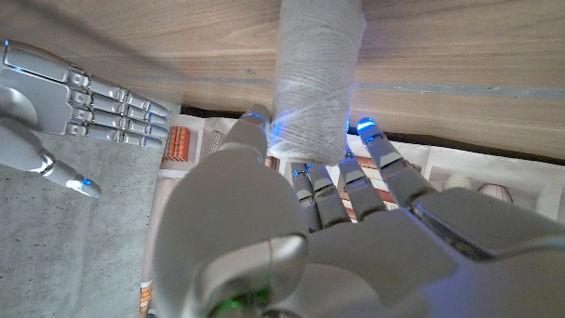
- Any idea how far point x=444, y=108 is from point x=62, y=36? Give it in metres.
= 0.597
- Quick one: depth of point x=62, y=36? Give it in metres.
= 0.365
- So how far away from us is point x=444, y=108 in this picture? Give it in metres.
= 0.259
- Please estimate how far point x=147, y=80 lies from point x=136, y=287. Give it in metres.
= 0.833
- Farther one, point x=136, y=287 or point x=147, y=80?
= point x=136, y=287
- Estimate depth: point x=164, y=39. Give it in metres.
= 0.269
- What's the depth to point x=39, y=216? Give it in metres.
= 0.596
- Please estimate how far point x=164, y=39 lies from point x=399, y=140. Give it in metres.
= 0.428
